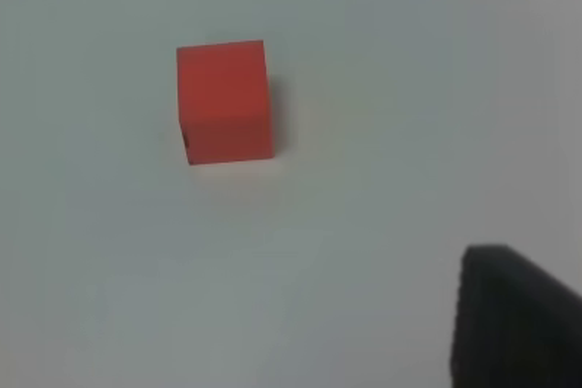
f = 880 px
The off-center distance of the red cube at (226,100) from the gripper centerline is 3.2 centimetres right.
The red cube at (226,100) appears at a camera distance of 36.8 centimetres.
